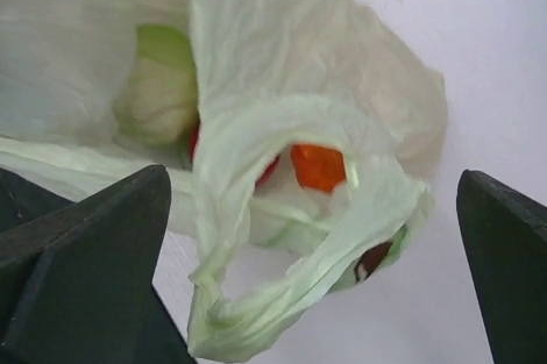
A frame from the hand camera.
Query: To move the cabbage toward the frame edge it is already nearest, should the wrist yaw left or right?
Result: Right
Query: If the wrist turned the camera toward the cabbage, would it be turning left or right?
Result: Left
